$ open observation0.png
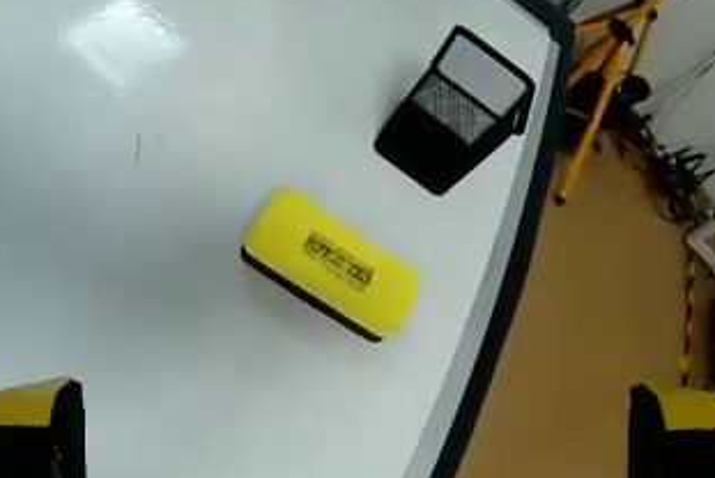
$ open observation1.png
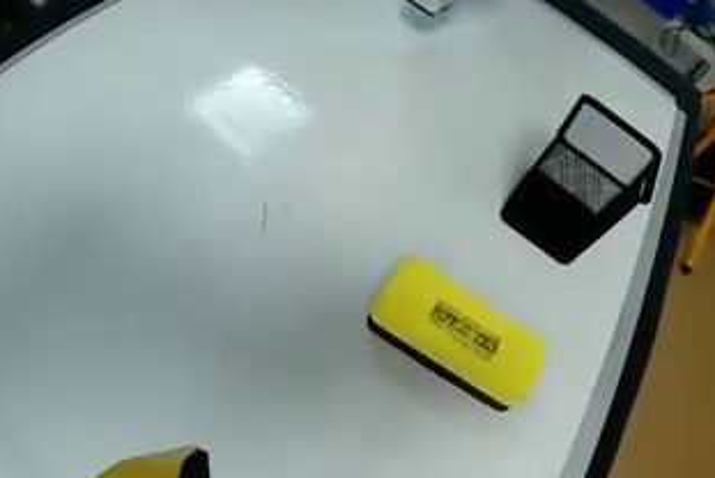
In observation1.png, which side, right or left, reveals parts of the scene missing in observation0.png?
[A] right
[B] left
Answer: B
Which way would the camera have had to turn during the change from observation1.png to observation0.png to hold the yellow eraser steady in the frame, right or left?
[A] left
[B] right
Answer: A
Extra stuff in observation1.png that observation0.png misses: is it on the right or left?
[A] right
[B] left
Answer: B
